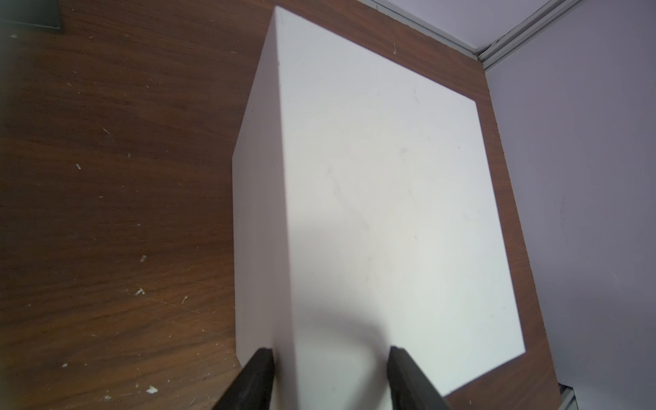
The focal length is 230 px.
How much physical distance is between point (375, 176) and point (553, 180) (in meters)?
0.596

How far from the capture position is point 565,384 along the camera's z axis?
48.8 centimetres

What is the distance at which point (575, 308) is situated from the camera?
0.465 meters

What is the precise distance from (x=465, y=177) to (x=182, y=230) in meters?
0.214

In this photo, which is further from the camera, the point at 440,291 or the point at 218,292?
the point at 218,292

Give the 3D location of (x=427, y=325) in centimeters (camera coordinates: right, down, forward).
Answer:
(4.5, 4.4, 10.4)

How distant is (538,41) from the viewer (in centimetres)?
49.5

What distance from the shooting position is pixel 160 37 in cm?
20.9

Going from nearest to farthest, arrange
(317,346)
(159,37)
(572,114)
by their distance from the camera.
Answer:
(317,346) < (159,37) < (572,114)

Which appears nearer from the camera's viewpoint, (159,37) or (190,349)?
(190,349)

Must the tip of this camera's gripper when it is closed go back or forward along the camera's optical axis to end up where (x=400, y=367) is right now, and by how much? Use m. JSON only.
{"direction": "back", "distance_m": 0.017}

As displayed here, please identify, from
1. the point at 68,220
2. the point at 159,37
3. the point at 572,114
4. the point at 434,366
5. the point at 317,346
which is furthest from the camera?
the point at 572,114

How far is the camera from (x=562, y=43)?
1.532 feet

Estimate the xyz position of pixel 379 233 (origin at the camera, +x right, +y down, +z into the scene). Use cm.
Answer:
(2.3, 0.6, 10.1)

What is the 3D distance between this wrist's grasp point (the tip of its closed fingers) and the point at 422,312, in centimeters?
4.5

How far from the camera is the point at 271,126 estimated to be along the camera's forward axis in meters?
0.102

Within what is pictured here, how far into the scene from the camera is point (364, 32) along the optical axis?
14.24 inches

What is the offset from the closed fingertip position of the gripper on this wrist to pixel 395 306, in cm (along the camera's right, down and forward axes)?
(2.9, -1.6, 0.2)

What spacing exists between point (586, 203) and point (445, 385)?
58.2 centimetres

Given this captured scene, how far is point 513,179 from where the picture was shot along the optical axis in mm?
539

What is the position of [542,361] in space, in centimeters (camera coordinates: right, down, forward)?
(43.2, 26.6, 46.0)

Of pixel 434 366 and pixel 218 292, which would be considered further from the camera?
pixel 218 292

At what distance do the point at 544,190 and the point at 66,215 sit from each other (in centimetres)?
73.7

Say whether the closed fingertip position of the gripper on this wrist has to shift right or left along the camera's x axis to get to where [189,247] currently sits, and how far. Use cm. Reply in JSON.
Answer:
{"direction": "left", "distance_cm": 11.6}

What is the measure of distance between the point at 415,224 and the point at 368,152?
40mm

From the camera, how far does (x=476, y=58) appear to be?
56.2cm

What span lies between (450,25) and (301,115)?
59.1 centimetres
